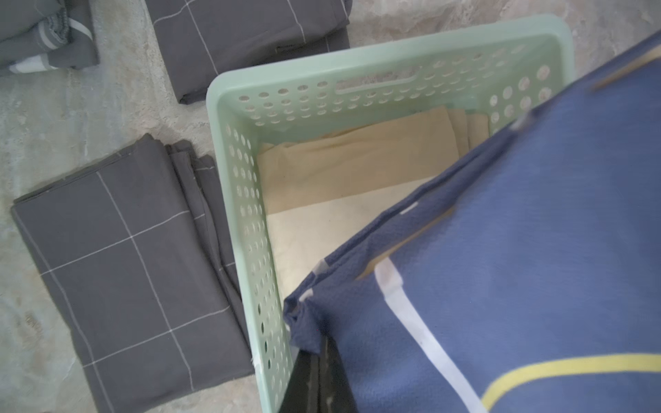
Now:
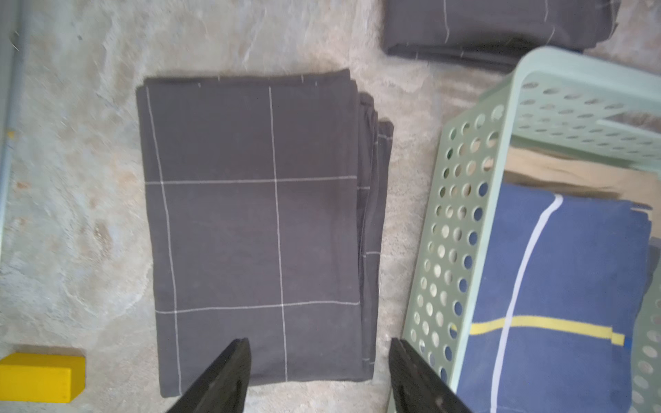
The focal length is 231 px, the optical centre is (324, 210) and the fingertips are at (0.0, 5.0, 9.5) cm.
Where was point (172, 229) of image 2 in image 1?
[70, 301]
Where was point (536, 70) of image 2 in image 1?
[224, 92]
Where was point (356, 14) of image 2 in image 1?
[154, 83]
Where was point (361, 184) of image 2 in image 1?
[195, 215]
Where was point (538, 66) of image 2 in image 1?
[222, 89]
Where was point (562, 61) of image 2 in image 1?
[242, 77]
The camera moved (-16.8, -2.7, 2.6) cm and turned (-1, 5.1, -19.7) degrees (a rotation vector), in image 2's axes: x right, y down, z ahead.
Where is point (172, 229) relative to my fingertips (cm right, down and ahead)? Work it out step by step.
In image 1: (70, 301)
Lens distortion: small
Corrected for the turn = (70, 301) rotated by (1, -5.1, 19.7) degrees = (3, 202)
Parallax in x = 3 − 172 = -169 px
Pixels from centre = 3 − 324 = -321 px
Depth = (focal length × move right − pixels from centre × move ahead) / parallax = (231 × (-16.8) − (-321) × 2.6) / (-169) = (-3880.8 − (-834.6)) / (-169) = -3046.2 / (-169) = 18.0 cm
Right of the camera ≈ -11.8 cm
Down from the camera ≈ 1.3 cm
From the fingertips = (right, down, depth) − fingertips = (-11.8, 1.3, 18.0) − (0.0, 5.0, 9.5) = (-11.8, -3.7, 8.5) cm
Between the fingers? no
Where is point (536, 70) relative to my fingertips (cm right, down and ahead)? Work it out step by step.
In image 1: (224, 92)
Lens distortion: small
Corrected for the turn = (224, 92) rotated by (1, -5.1, 19.7) degrees = (247, 51)
Parallax in x = 247 − 536 = -289 px
Pixels from centre = 247 − 324 = -77 px
Depth = (focal length × move right − pixels from centre × move ahead) / parallax = (231 × (-16.8) − (-77) × 2.6) / (-289) = (-3880.8 − (-200.2)) / (-289) = -3680.6 / (-289) = 12.7 cm
Right of the camera ≈ 11.7 cm
Down from the camera ≈ -7.3 cm
From the fingertips = (right, down, depth) − fingertips = (11.7, -7.3, 12.7) − (0.0, 5.0, 9.5) = (11.7, -12.3, 3.2) cm
Between the fingers? no
